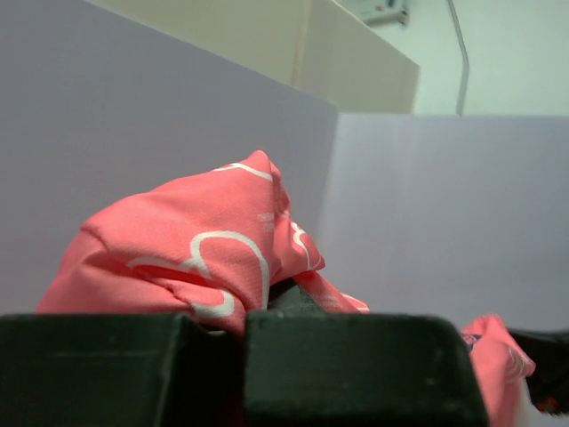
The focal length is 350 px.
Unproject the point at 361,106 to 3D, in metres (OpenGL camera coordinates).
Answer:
(0.238, 0.315, -0.993)

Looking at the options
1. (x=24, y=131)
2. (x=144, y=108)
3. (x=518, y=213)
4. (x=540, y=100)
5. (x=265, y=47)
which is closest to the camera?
(x=24, y=131)

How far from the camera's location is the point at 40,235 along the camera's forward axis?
499 mm

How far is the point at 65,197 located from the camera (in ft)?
1.677

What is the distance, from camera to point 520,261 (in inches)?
25.61

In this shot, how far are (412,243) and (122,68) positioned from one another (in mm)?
663

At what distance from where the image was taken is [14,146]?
1.507 feet

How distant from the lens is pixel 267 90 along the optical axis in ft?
2.323

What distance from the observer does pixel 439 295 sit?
74.3cm

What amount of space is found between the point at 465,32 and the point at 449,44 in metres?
0.083

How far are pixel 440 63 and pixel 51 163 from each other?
6.197 feet

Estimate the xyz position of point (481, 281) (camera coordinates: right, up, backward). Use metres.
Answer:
(0.407, -0.129, -0.692)

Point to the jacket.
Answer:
(195, 259)

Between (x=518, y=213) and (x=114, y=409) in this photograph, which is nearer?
(x=114, y=409)

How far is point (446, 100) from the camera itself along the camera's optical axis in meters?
1.767

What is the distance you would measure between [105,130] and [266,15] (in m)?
0.432

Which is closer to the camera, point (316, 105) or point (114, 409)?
point (114, 409)

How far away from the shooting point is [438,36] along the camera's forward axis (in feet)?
5.920
